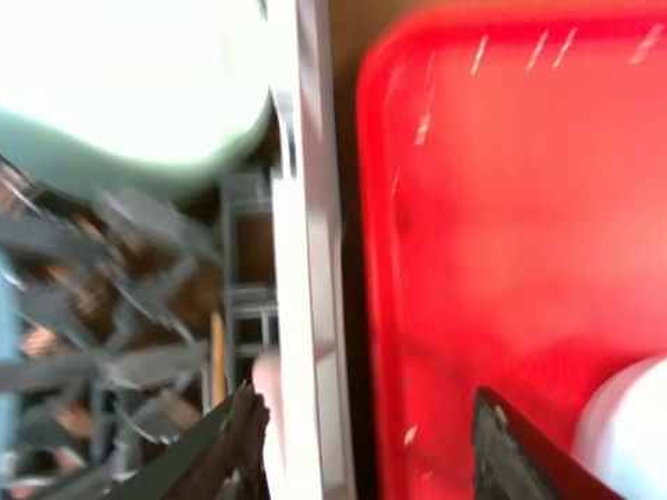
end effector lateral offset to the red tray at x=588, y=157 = right 11.8 cm
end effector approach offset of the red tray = 16.8 cm
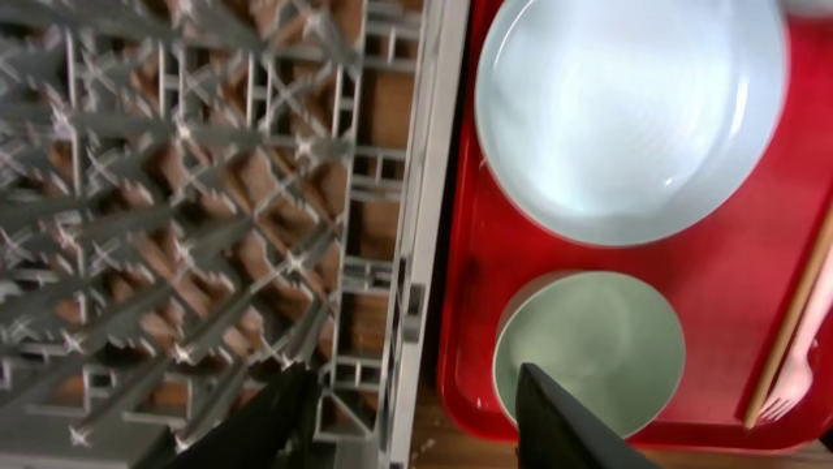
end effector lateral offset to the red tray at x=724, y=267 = right 21.8 cm
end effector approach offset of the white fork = 15.7 cm
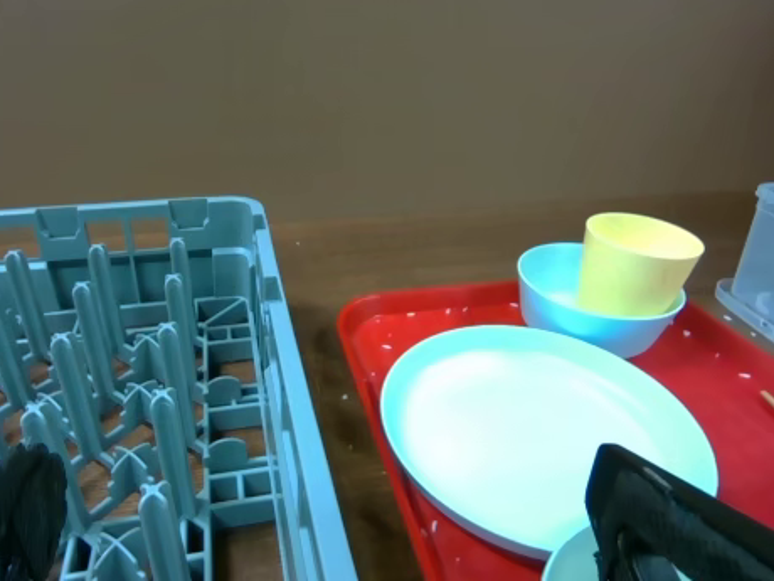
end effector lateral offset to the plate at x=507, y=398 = right 12.1 cm
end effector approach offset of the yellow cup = 27.1 cm
